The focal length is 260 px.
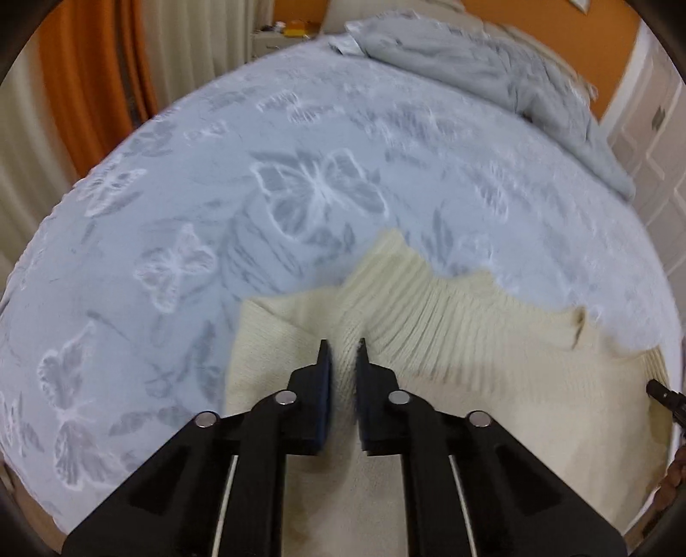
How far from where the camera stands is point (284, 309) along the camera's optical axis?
0.156 metres

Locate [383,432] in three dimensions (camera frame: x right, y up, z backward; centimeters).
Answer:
(1.2, -4.5, -6.8)

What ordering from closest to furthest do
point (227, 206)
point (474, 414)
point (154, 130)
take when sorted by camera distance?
point (474, 414), point (227, 206), point (154, 130)

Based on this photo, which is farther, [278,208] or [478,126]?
[478,126]

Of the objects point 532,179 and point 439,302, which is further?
point 532,179

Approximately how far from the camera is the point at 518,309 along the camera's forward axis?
19.5 cm

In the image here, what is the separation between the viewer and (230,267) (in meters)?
0.183

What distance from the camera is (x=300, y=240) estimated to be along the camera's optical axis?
205 millimetres

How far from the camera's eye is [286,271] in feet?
0.618

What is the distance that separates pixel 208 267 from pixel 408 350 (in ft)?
0.491

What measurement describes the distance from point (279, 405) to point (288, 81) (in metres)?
0.566

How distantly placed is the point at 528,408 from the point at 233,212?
28.7cm

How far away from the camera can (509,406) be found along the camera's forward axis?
144 millimetres

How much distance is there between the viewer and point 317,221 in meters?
0.218

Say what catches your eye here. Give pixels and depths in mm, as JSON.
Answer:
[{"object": "cream ribbed-knit sweater", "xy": [450, 343], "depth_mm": 159}]

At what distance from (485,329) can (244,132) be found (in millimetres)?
340

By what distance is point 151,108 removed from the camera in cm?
70.3

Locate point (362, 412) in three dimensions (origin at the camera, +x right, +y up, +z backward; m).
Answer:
(0.007, -0.042, -0.077)
